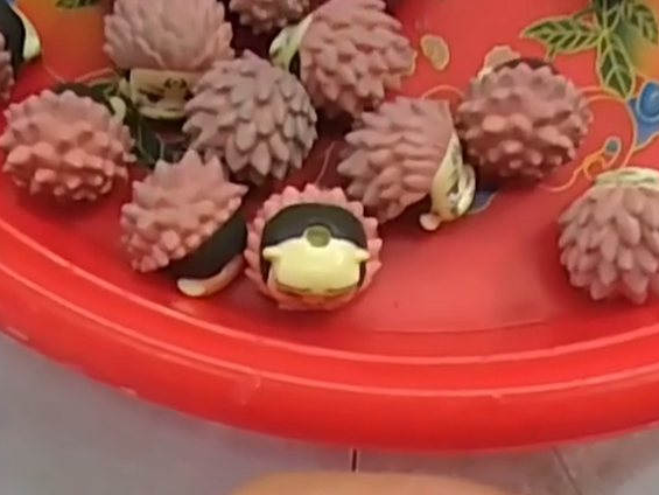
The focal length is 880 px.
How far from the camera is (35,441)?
14.5 cm

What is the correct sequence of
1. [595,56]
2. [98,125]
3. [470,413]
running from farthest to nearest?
[595,56]
[98,125]
[470,413]

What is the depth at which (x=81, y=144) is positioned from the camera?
134mm

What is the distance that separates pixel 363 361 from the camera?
116 mm

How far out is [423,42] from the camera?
0.156 meters

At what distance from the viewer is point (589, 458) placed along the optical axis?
0.467 ft

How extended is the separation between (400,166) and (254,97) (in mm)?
25

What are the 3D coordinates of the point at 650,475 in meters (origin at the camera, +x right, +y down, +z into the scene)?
(0.052, 0.037, 0.143)

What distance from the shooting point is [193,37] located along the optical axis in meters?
0.137

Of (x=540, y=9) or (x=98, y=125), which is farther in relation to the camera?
(x=540, y=9)

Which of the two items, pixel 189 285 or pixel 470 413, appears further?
pixel 189 285

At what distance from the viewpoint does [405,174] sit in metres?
0.133

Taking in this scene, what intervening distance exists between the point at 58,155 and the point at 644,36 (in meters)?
0.101

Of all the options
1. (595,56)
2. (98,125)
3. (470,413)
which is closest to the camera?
(470,413)

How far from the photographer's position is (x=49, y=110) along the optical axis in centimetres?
13.4

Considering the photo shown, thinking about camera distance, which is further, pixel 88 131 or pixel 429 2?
pixel 429 2

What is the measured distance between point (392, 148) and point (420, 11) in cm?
3.8

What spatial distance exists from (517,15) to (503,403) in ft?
0.245

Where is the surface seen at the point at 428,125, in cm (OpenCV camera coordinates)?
(1.5, -1.9, 13.4)

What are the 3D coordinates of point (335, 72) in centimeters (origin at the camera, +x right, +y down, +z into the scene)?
(0.1, -2.7, 13.8)

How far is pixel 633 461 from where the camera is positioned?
14.3 cm

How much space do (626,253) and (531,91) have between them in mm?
28
